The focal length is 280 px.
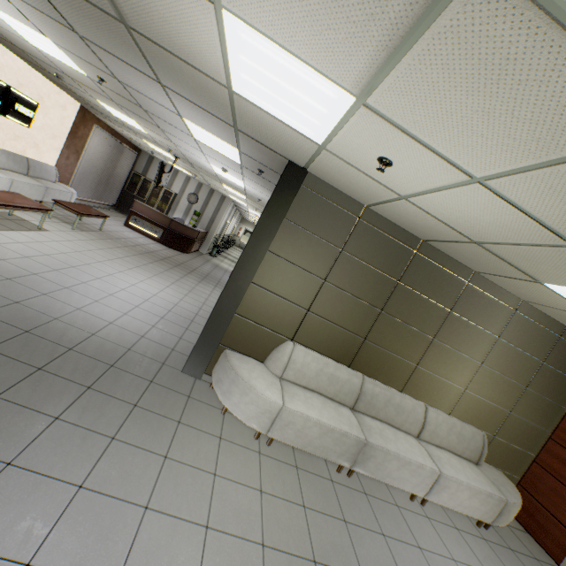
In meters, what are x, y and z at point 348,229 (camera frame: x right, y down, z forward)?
(0.93, -0.75, 3.99)

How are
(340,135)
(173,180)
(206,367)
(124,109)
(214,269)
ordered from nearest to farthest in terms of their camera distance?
1. (340,135)
2. (206,367)
3. (124,109)
4. (214,269)
5. (173,180)

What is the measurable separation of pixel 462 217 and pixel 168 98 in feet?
12.9

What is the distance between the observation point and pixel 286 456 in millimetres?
3482

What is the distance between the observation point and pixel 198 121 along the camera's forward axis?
4160mm

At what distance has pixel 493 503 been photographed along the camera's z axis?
4.00 metres

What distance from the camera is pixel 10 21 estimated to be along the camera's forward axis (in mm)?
4188

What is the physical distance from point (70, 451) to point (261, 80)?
330 centimetres

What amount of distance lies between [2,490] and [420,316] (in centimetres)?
473

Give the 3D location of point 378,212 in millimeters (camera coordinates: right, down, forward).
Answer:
(1325, -980, 3943)

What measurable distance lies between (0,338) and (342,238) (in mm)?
4142

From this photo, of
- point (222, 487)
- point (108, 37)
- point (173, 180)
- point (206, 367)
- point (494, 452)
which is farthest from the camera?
point (173, 180)

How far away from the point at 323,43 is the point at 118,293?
5393mm

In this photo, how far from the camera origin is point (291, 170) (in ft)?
12.3

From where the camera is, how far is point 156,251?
10.4 meters

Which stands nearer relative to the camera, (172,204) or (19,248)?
(19,248)

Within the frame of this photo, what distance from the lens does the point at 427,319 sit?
4363mm

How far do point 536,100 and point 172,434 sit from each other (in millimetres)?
3674

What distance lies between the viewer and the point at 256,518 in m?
2.53

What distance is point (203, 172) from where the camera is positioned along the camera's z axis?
9.97 meters

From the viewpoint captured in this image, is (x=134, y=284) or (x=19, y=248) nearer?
(x=19, y=248)

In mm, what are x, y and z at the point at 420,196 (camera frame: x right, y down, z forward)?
(1332, -835, 2740)

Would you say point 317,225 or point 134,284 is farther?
point 134,284
